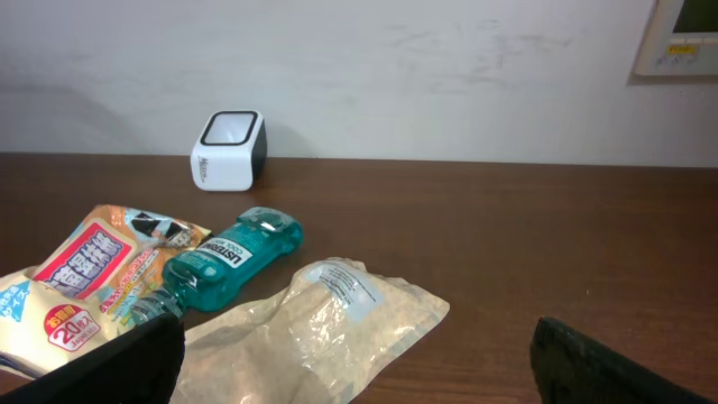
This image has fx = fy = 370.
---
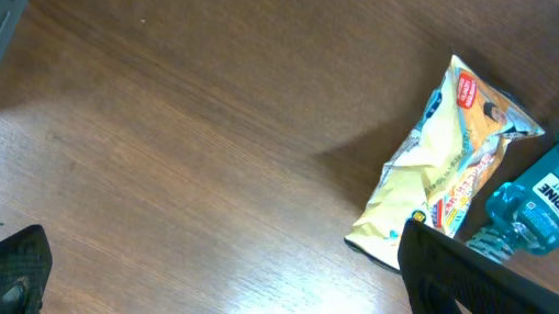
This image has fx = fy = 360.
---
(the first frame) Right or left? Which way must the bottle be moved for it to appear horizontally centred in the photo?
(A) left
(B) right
(B) right
